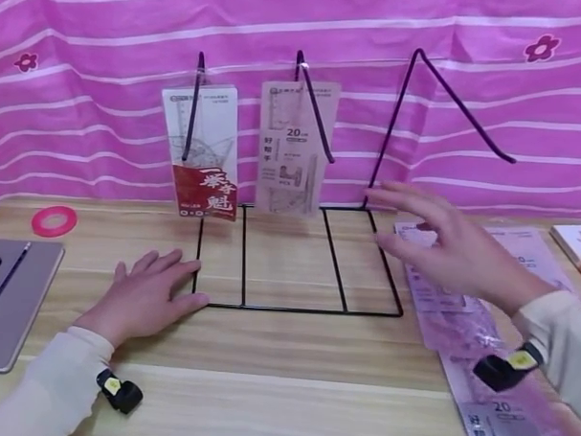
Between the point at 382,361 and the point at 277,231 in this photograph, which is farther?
the point at 277,231

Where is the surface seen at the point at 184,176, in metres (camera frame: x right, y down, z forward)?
(-0.134, -0.059, 0.554)

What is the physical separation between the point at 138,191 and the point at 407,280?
1.333 ft

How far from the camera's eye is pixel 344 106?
1.939ft

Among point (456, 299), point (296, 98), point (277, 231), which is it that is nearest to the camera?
point (296, 98)

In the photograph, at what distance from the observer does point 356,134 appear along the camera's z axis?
0.641m

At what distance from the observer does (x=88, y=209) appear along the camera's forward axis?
2.159 ft

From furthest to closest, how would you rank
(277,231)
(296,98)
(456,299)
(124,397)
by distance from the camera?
1. (277,231)
2. (456,299)
3. (296,98)
4. (124,397)

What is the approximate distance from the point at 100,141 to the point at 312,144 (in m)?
0.299

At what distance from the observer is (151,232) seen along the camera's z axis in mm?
639

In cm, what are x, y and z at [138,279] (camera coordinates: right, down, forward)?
(-18.0, 8.3, 51.5)

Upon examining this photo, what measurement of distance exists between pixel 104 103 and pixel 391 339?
1.560 feet

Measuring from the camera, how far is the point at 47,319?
51.2 centimetres

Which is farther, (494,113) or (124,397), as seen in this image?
(494,113)

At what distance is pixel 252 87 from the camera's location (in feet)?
1.756

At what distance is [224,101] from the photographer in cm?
47.9

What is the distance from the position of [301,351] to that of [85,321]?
9.51 inches

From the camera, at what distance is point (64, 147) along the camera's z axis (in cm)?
59.4

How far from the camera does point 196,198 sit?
584mm

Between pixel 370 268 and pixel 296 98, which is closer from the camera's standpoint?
pixel 296 98

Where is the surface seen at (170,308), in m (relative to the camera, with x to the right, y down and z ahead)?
(-0.135, 0.115, 0.497)

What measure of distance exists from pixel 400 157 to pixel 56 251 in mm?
489

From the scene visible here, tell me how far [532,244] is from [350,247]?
0.770 feet
